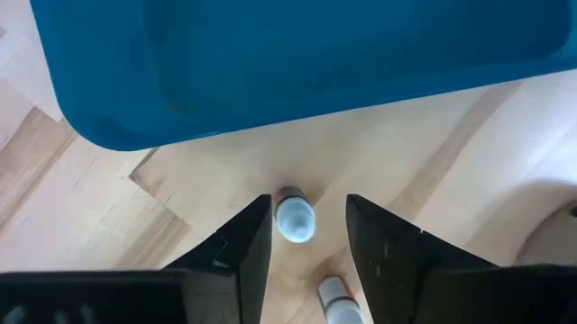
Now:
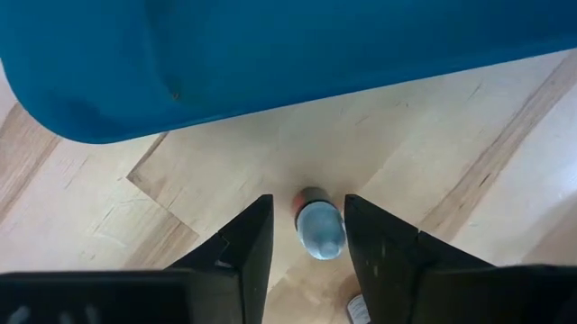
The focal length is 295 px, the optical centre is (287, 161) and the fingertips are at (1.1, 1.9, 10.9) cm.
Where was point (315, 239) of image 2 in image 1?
[291, 227]
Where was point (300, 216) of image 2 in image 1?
[279, 209]
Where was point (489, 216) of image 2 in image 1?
[437, 210]
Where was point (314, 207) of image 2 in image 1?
[290, 201]
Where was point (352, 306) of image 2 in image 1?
[323, 286]
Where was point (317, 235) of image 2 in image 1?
[292, 223]
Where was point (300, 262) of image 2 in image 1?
[278, 247]
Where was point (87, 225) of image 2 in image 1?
[92, 218]
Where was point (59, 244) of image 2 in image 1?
[66, 235]
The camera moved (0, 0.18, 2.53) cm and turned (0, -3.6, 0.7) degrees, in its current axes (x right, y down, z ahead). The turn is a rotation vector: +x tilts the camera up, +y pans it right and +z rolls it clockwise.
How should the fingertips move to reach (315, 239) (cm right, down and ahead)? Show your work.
Match in image 1: (291, 227)
Lens distortion: small
With the camera's turn undone = (291, 227) rotated by (0, 3.6, -0.7) degrees = (310, 227)
Parallax in y = 227 − 239 = -12 px
Pixels from centre = 227 − 161 = 66 px
Depth = (focal length × move down − pixels from centre × move ahead) ÷ parallax = (295 × 0.18 − 66 × 2.53) ÷ (-12) = (53.1 − 166.98) ÷ (-12) = -113.88 ÷ (-12) = 9.5 cm
Right of the camera = (x − centre x) × depth ÷ focal length = (315 − 287) × 9.5 ÷ 295 = 0.9 cm
Down from the camera = (y − centre y) × depth ÷ focal length = (239 − 161) × 9.5 ÷ 295 = 2.5 cm
From the fingertips = (right, down, depth) − fingertips = (0.9, 2.5, 9.5) − (1.1, 1.9, 10.9) = (-0.2, 0.6, -1.4) cm
Between the fingers? yes
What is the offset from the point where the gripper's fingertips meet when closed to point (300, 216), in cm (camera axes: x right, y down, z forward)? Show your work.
Match in image 1: (279, 209)
Lens distortion: small
With the camera's turn undone = (279, 209) rotated by (0, 3.6, -0.7) degrees = (298, 209)
Parallax in y = 209 − 216 = -7 px, too small to triangulate
Depth ≈ 11.2 cm
Right of the camera = (x − centre x) × depth ÷ focal length = (300 − 287) × 11.2 ÷ 295 = 0.5 cm
Down from the camera = (y − centre y) × depth ÷ focal length = (216 − 161) × 11.2 ÷ 295 = 2.1 cm
From the fingertips = (right, down, depth) − fingertips = (0.5, 2.1, 11.2) − (1.1, 1.9, 10.9) = (-0.6, 0.2, 0.3) cm
Between the fingers? yes
